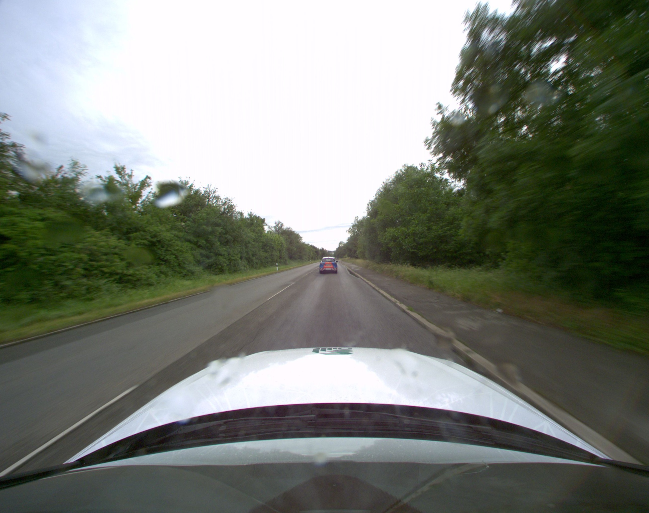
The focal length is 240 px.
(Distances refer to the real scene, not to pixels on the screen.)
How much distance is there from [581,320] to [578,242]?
1689 mm

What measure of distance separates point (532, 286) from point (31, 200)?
22.7 meters

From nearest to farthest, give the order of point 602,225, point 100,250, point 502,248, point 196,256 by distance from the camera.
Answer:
point 602,225 < point 502,248 < point 100,250 < point 196,256

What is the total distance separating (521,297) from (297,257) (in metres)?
73.3

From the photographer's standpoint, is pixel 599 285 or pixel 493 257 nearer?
pixel 599 285

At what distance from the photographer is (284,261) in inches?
2100

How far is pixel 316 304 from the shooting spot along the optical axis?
7700 mm

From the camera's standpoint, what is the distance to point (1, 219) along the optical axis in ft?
28.5

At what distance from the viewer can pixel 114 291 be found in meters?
10.6

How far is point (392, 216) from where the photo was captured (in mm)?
18711

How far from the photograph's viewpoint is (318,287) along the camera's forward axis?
11.5 metres

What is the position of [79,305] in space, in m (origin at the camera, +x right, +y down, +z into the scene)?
(-9.02, 1.78, 8.76)

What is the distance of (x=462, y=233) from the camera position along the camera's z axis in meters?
7.51

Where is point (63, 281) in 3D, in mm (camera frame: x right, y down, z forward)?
(-10168, 1000, 9312)

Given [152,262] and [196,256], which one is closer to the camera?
[152,262]

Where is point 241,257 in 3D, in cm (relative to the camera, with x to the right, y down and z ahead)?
(-1125, 34, 3131)

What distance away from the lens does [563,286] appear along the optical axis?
187 inches

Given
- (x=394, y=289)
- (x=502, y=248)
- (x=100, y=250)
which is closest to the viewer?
(x=502, y=248)

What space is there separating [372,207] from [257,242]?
19291 millimetres

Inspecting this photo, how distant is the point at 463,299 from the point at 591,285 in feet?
9.81

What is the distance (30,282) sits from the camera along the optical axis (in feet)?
28.9

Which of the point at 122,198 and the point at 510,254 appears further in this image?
the point at 122,198

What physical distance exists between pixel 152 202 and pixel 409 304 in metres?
23.0
